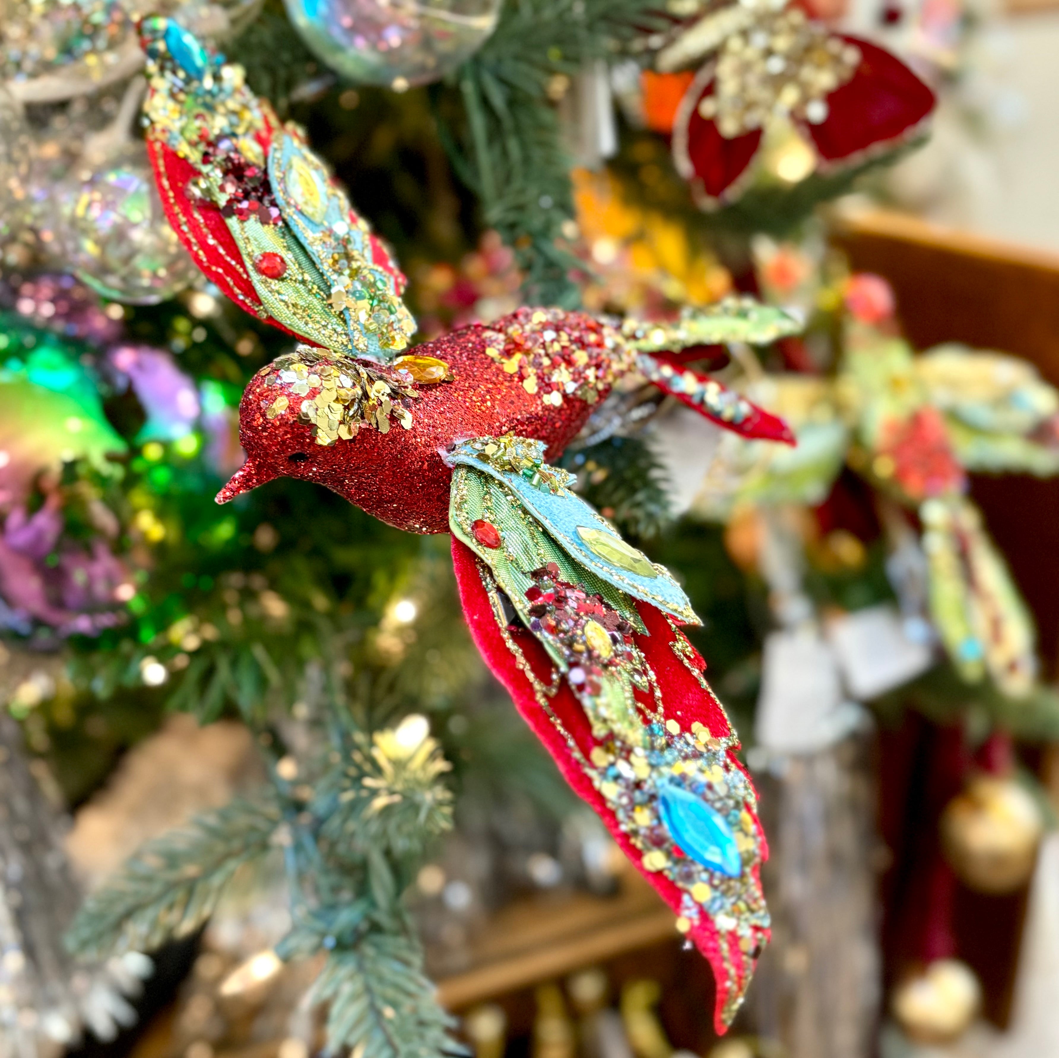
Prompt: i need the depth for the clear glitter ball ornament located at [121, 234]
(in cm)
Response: Approximately 57.0 centimetres.

